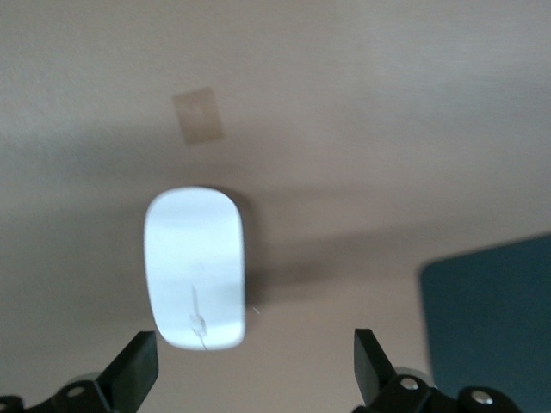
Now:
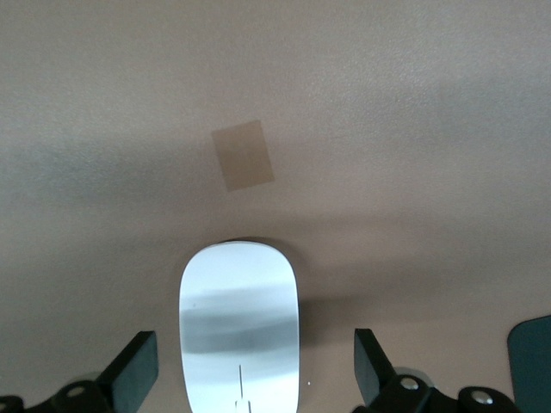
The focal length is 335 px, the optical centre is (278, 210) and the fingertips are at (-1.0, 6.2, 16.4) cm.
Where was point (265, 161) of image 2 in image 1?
[217, 121]
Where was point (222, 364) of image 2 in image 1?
[180, 289]
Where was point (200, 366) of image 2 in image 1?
[163, 289]
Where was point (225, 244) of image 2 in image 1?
[184, 189]
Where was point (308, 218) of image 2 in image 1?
[254, 171]
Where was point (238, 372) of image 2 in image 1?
[192, 292]
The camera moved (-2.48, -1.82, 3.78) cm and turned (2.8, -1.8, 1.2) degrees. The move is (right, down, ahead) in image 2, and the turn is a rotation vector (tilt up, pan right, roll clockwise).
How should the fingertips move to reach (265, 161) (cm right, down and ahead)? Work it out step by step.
In image 1: (217, 121)
Lens distortion: small
With the camera's turn undone = (217, 121) rotated by (-2.8, 1.8, -1.2) degrees = (227, 140)
Parallax in x = 227 - 265 = -38 px
Pixels from centre = 227 - 278 = -51 px
Depth = (focal length · move right - pixels from centre · move ahead) / parallax = (335 · (-2.48) - (-51) · 3.78) / (-38) = (-830.8 - (-192.78)) / (-38) = -638.02 / (-38) = 16.8 cm
Right of the camera = (x - centre x) · depth / focal length = (265 - 278) · 16.8 / 335 = -0.7 cm
Down from the camera = (y - centre y) · depth / focal length = (161 - 210) · 16.8 / 335 = -2.5 cm
Offset = (right, down, depth) - fingertips = (-0.7, -2.5, 16.8) - (-1.0, 6.2, 16.4) = (0.3, -8.7, 0.4) cm
Between the fingers? no
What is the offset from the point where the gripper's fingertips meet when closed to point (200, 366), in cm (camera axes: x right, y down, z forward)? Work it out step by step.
In image 1: (163, 289)
Lens distortion: small
With the camera's turn undone = (163, 289) rotated by (-2.8, 1.8, -1.2) degrees = (175, 308)
Parallax in y = 308 - 366 = -58 px
Pixels from centre = 308 - 210 = 98 px
Depth = (focal length · move down - pixels from centre · move ahead) / parallax = (335 · (-1.82) - 98 · 3.78) / (-58) = (-609.7 - 370.44) / (-58) = -980.14 / (-58) = 16.9 cm
Right of the camera = (x - centre x) · depth / focal length = (200 - 278) · 16.9 / 335 = -3.9 cm
Down from the camera = (y - centre y) · depth / focal length = (366 - 210) · 16.9 / 335 = 7.9 cm
Offset = (right, down, depth) - fingertips = (-3.9, 7.9, 16.9) - (-1.0, 6.2, 16.4) = (-2.9, 1.7, 0.5) cm
Between the fingers? maybe
